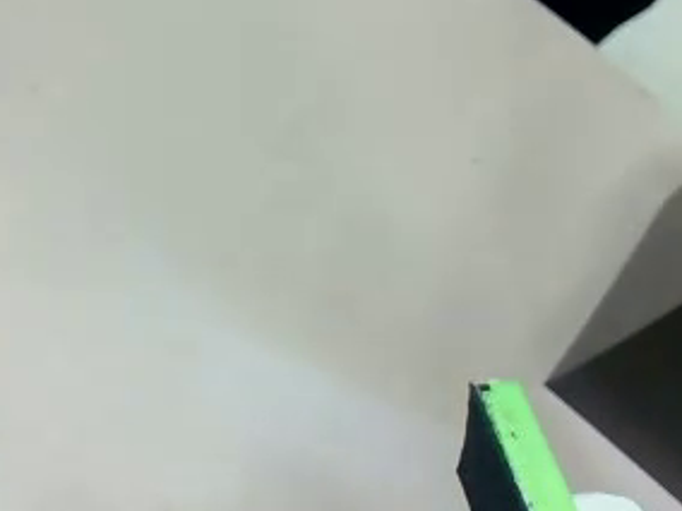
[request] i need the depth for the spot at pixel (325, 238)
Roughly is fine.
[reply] Somewhere near 36 cm.
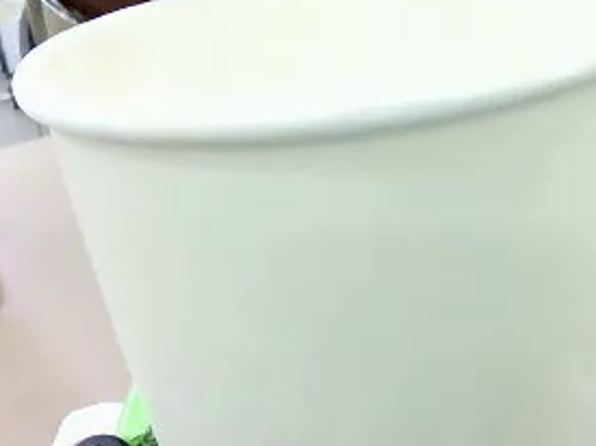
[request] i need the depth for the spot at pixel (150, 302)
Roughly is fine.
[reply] Somewhere near 8 cm.
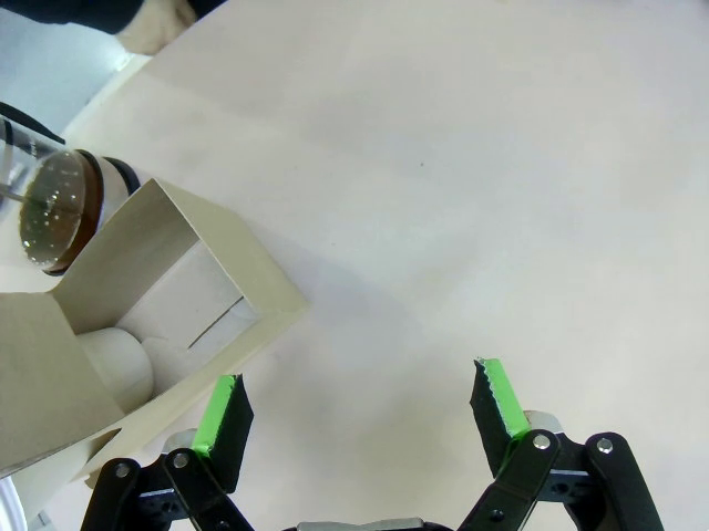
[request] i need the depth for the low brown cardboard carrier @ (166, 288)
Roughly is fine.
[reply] Somewhere near 26 cm.
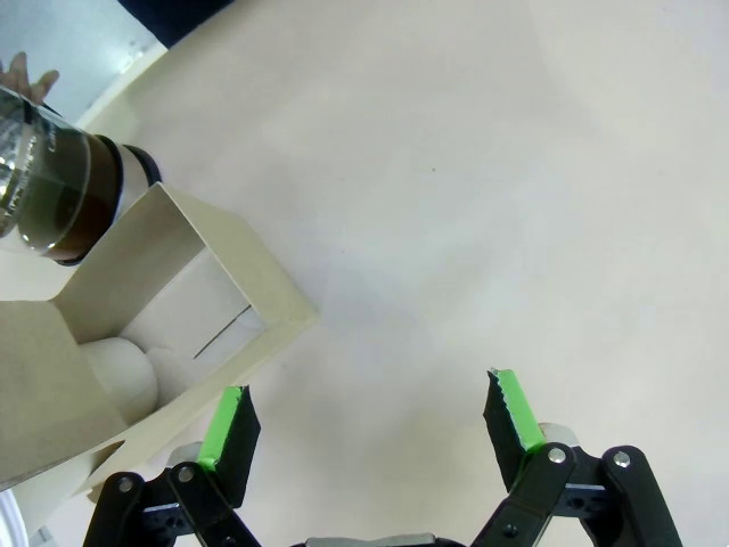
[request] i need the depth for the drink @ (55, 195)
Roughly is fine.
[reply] Somewhere near 18 cm.
